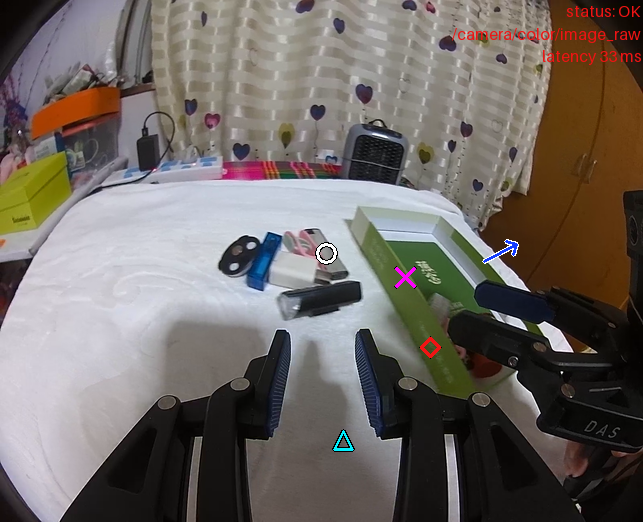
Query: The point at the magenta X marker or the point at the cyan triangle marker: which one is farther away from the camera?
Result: The point at the magenta X marker.
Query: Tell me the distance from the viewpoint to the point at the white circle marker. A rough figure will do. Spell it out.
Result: Twenty-six centimetres.
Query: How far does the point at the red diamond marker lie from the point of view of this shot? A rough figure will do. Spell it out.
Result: Eighteen centimetres.
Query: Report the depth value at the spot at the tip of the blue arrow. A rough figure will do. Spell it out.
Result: Eighty centimetres.
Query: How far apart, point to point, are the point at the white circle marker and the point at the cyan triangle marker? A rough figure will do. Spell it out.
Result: Eighteen centimetres.
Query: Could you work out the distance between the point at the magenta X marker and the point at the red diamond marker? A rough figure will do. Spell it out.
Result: Seven centimetres.
